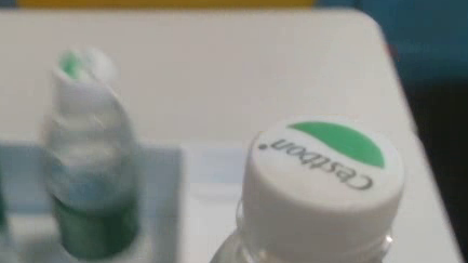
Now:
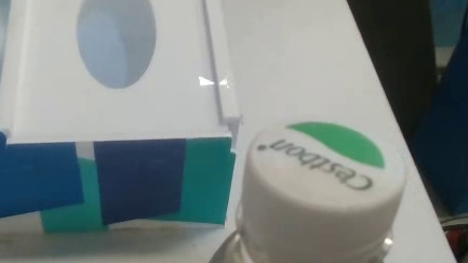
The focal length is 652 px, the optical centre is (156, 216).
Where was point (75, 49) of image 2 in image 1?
out of view
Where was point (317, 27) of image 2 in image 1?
[419, 253]
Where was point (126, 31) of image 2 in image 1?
out of view
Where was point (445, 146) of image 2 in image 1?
out of view
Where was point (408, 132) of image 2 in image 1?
out of view
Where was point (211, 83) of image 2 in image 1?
out of view
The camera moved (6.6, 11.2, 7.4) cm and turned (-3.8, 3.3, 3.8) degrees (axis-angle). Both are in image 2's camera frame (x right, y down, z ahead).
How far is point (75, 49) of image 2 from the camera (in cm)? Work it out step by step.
Match in image 1: out of view, so can't triangulate
Depth by eye ~ 32.4 cm
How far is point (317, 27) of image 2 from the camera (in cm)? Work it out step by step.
Match in image 1: (419, 253)
Lens distortion: small
With the camera's turn undone = (419, 253) rotated by (3.8, -3.3, -3.8) degrees = (377, 194)
Disparity in y = 194 - 27 = 167 px
Pixels from centre = 194 - 216 = -22 px
Depth = (focal length * move down - pixels from centre * move ahead) / disparity = (652 * 11.2 - (-22) * 7.4) / 167 = (7302.4 - (-162.8)) / 167 = 7465.2 / 167 = 44.7 cm
